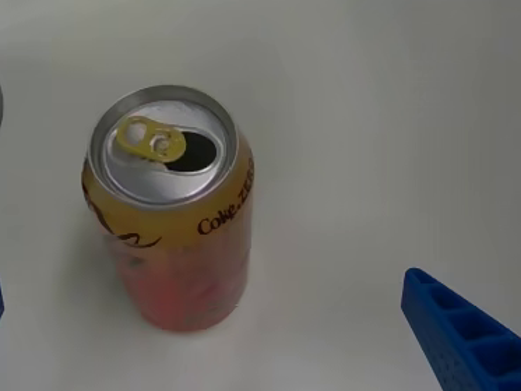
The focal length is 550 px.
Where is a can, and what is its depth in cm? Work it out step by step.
Location: (172, 193)
Edges: (91, 208), (252, 208)
Size in the image = 252 - 91 = 161 px
Physical size: about 5.9 cm
Distance = focal length * physical size / size in the image = 550 * 5.9 / 161 = 20.2 cm
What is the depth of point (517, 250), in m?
0.296
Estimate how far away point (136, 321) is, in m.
0.280
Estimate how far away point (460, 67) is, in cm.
37.9
